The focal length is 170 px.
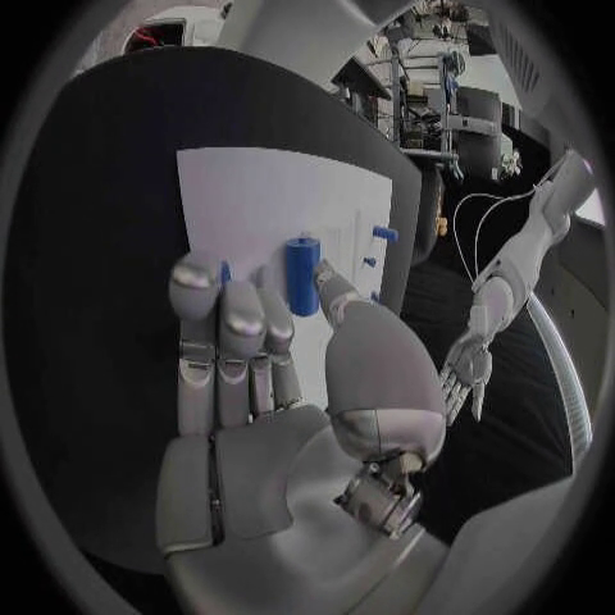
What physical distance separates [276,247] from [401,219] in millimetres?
432

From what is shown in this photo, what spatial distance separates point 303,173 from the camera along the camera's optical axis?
15.5cm

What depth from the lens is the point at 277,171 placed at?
135 mm

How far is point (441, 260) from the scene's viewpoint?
241.8 centimetres

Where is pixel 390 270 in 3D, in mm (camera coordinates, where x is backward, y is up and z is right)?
(-449, 83, 248)

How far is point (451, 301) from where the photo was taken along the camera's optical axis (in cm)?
160.5

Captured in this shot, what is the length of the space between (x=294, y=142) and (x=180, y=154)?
104 millimetres

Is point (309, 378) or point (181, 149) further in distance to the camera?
point (309, 378)

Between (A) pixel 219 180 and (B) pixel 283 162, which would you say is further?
(B) pixel 283 162

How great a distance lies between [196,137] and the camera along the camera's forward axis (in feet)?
0.271

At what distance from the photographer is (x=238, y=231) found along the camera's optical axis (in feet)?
0.422

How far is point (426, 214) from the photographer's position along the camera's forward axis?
110.2cm

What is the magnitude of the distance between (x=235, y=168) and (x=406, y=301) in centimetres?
189.6

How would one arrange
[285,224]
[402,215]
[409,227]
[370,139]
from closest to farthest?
[285,224] → [370,139] → [402,215] → [409,227]

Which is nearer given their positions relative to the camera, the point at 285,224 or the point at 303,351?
the point at 285,224

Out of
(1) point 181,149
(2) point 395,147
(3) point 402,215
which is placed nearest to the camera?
(1) point 181,149

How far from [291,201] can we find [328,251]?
0.250ft

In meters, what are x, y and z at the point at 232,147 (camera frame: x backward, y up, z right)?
(-0.103, 0.097, -0.053)

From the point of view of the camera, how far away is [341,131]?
0.566 ft

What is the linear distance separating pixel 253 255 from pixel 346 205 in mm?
147

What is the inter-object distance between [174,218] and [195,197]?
0.061ft

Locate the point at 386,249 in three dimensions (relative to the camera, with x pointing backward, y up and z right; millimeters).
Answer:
(-375, 112, 199)

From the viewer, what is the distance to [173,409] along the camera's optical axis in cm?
12.9
